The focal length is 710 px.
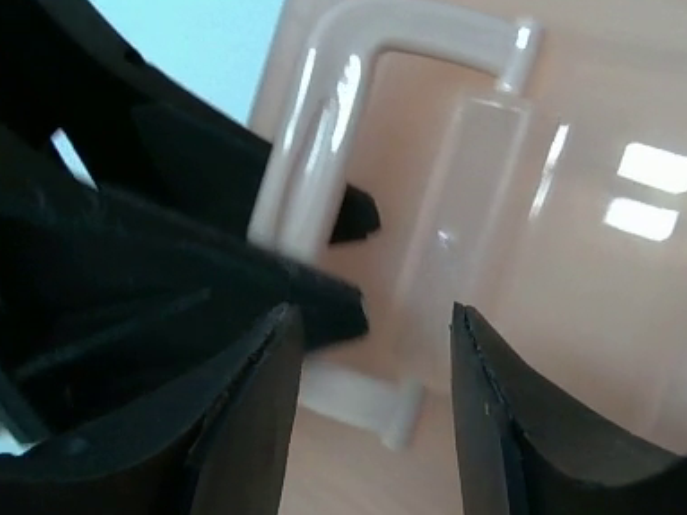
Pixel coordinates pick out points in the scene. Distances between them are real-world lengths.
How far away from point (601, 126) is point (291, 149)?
7.8 cm

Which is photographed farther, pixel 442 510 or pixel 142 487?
pixel 442 510

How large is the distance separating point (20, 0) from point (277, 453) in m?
0.13

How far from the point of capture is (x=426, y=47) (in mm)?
182

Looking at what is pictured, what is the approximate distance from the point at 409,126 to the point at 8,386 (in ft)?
0.39

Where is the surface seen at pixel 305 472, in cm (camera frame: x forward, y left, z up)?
(21.6, 1.1, -6.5)

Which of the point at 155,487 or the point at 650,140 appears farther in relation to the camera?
the point at 650,140

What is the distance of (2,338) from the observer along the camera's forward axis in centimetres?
15.8

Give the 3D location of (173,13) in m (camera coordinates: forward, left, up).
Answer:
(0.613, 0.146, 0.210)

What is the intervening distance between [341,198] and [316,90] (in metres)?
0.03

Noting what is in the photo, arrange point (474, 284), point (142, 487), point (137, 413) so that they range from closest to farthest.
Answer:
point (142, 487) → point (137, 413) → point (474, 284)

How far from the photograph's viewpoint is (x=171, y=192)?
0.20 metres

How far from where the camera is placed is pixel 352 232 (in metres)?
0.20

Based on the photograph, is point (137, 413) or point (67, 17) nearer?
point (137, 413)

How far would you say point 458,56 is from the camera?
180 mm

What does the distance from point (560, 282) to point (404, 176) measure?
55mm

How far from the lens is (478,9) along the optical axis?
0.622 feet

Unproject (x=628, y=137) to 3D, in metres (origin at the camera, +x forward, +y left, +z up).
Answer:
(0.161, -0.068, 0.029)

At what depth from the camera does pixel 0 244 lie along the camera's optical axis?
157mm

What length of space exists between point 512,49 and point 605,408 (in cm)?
9.2

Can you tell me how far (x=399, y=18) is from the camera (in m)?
0.18

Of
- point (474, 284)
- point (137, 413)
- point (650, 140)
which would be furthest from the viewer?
point (474, 284)

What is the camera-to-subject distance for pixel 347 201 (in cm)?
20.0
